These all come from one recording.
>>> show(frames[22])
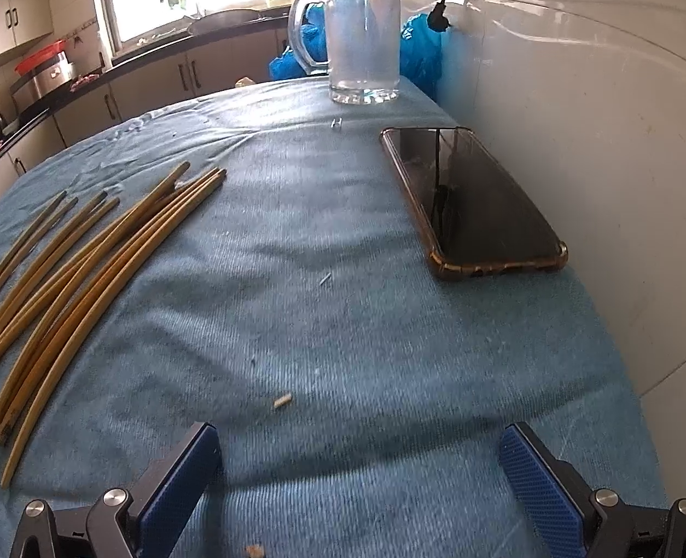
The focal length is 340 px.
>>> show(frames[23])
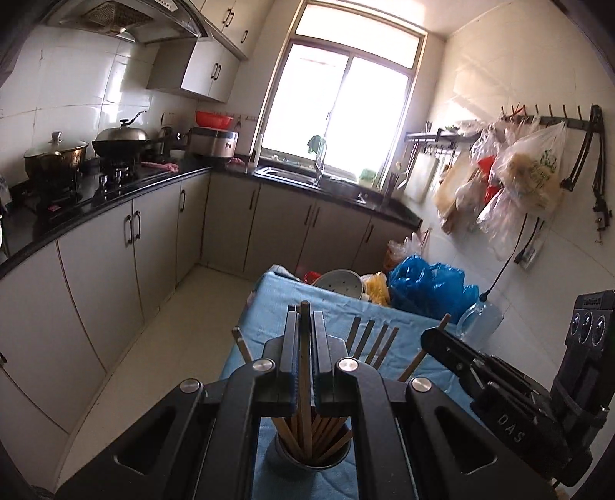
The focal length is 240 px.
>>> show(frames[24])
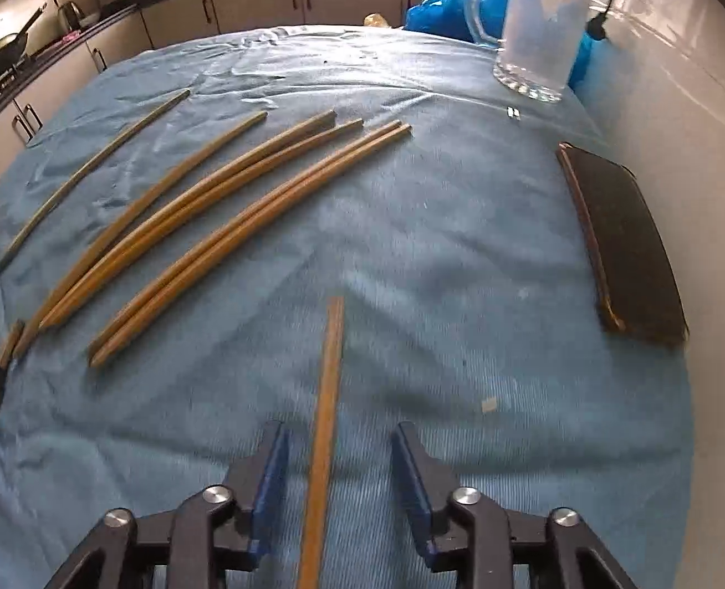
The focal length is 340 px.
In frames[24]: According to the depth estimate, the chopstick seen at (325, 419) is 0.124 m from the camera.
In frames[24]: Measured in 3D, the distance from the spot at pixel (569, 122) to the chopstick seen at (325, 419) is 0.342 m.
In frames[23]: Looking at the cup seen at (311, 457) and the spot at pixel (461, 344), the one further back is the cup seen at (311, 457).
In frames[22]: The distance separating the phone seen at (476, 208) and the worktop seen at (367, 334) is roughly 0.100 m.
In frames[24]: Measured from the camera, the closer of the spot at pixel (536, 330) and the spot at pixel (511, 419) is the spot at pixel (511, 419).
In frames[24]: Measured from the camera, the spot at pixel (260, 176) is 0.190 m away.
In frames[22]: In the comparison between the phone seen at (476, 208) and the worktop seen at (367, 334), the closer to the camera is the worktop.
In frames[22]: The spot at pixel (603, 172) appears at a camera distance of 0.224 m.
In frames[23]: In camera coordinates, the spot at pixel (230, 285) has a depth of 1.626 m.
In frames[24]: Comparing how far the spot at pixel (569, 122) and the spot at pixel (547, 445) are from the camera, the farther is the spot at pixel (569, 122).
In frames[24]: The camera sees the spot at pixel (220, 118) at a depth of 0.227 m.
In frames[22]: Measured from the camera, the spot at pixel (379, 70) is 0.308 m away.
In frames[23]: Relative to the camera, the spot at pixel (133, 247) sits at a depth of 0.818 m.
